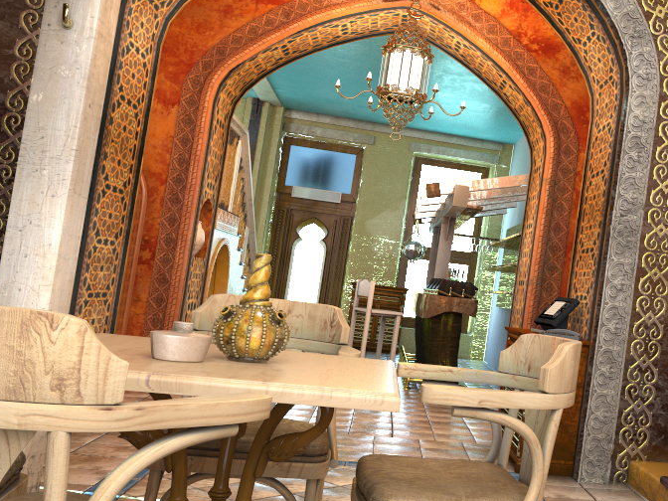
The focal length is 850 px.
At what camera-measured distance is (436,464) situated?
10.1 ft

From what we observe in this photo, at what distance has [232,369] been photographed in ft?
8.44

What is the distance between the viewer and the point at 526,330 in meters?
7.20

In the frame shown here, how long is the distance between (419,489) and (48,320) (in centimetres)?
136

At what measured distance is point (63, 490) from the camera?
1.76 m

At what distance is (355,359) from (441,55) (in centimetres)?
892

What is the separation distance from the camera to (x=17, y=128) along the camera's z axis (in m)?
6.43

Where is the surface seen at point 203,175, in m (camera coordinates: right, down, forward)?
(-1.31, -0.78, 9.72)

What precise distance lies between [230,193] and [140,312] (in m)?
2.76

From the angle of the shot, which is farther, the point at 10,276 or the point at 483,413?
the point at 10,276

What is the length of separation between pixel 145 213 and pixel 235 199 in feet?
9.15

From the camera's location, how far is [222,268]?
12.0 metres

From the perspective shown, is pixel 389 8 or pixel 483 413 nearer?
pixel 483 413

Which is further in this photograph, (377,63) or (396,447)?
(377,63)

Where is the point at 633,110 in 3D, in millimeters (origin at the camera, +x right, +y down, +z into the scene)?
(2177, -1067, 6090)

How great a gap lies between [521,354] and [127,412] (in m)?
1.73

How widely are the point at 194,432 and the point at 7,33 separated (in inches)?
205

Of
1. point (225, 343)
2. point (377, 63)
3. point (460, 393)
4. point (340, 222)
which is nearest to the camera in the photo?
point (460, 393)

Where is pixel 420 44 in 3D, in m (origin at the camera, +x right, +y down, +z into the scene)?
(0.83, -2.08, 8.73)

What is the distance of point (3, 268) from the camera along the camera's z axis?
13.9 feet

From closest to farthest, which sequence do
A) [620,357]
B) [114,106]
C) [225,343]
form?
[225,343]
[620,357]
[114,106]

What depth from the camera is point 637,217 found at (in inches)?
239

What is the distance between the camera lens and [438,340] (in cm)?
1087
